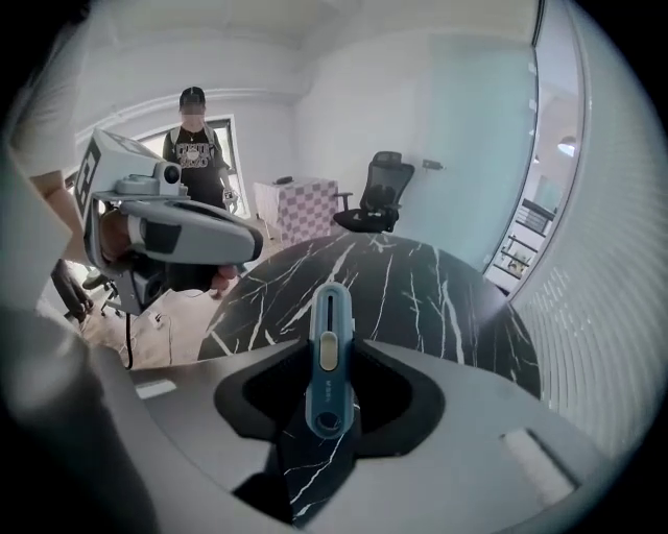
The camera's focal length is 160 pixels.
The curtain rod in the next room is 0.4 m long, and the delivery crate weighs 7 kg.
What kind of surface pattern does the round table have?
Black marble with white veins
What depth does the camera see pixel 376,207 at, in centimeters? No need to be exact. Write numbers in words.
one hundred sixty-three centimetres
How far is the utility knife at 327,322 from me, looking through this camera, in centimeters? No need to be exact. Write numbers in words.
ten centimetres
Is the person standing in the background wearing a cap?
Yes, the person in the background is wearing a dark cap.
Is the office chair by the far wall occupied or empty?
Empty
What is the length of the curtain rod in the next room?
The curtain rod in the next room is 0.4 m long.
